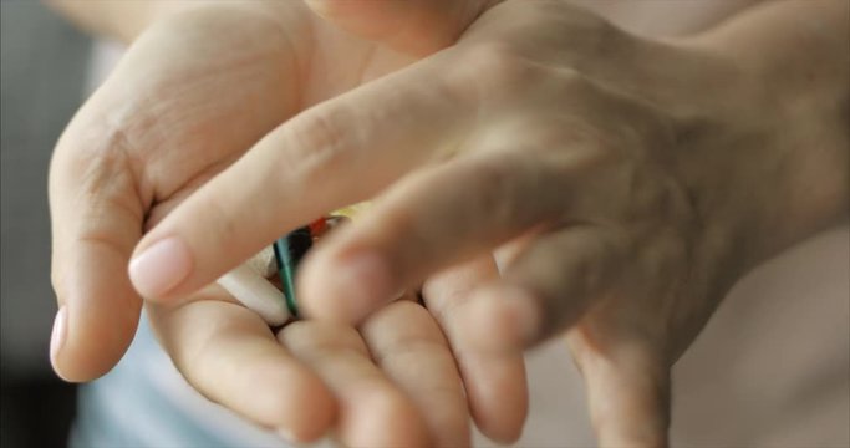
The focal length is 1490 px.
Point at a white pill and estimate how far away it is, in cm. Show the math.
Location: (256, 294)
Endpoints: (227, 273), (288, 319)
Size in pixels = sqrt((288 - 227)^2 + (319 - 273)^2) = 76 px
True size ≈ 1.6 cm
Distance = focal length * true size / size in pixels = 1490 * 1.6 / 76 = 31.4 cm
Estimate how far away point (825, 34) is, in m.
0.356
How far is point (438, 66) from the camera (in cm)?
28.3
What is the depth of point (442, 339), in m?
0.307
